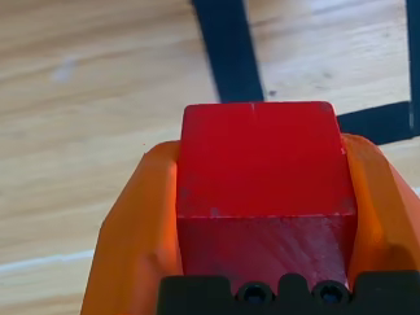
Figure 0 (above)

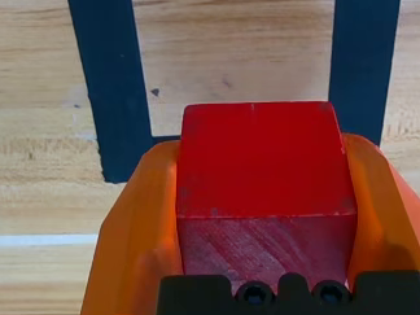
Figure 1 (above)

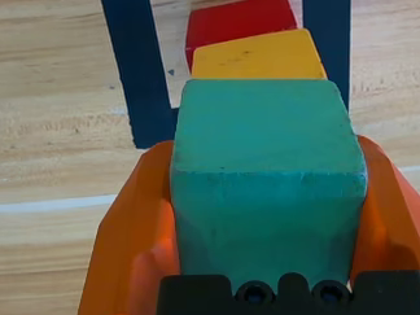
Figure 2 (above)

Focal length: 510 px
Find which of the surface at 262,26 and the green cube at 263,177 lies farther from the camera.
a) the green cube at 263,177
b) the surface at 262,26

b

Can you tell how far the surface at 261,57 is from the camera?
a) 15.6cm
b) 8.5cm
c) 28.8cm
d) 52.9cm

a

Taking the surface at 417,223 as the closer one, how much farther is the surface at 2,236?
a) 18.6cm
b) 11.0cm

a

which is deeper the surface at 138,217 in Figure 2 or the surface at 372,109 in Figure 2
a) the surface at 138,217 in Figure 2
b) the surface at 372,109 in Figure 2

b

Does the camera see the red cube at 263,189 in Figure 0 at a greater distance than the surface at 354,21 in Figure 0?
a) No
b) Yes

a

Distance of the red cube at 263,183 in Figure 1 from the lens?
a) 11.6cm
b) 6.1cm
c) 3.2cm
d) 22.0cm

a

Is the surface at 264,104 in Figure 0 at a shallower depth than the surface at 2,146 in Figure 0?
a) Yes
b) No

a

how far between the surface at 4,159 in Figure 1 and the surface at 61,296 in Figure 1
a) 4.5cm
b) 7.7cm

b

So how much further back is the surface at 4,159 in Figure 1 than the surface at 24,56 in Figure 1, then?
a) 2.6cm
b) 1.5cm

a

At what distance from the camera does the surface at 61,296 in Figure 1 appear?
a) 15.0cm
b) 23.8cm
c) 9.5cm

b

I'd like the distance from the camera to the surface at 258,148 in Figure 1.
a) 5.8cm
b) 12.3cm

b

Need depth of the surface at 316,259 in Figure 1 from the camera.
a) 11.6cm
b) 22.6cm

a

